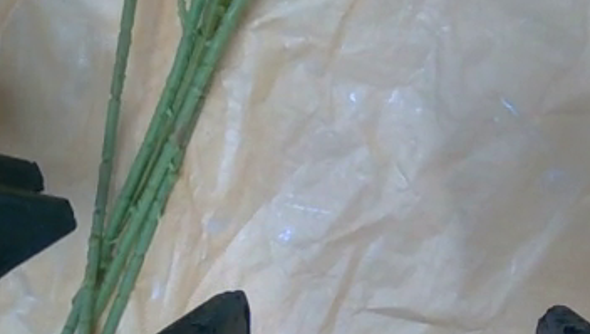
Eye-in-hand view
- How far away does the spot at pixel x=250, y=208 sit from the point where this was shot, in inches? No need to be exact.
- Approximately 12 inches
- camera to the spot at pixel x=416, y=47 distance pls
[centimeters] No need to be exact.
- Approximately 26 centimeters
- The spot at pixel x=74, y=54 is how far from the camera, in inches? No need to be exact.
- Approximately 14 inches
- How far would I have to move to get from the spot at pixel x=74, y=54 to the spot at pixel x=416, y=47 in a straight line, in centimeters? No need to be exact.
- Approximately 16 centimeters
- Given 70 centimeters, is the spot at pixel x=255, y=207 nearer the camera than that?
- Yes
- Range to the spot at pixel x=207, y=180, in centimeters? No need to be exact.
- Approximately 31 centimeters
